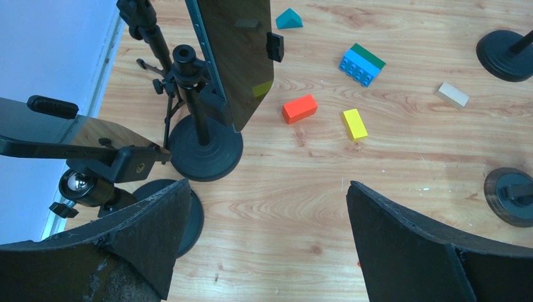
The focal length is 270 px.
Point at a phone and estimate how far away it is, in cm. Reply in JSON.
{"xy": [232, 23], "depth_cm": 16.4}
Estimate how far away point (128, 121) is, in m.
0.425
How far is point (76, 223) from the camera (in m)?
0.369
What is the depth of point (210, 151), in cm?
39.7
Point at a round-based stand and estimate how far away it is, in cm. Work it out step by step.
Location: (204, 163)
Endpoints: (169, 136), (236, 164)
Size in the image = sqrt((236 - 169)^2 + (164 - 136)^2) = 73 px
Actual size: about 10.9 cm
Distance = focal length * actual size / size in the image = 270 * 10.9 / 73 = 40.3 cm
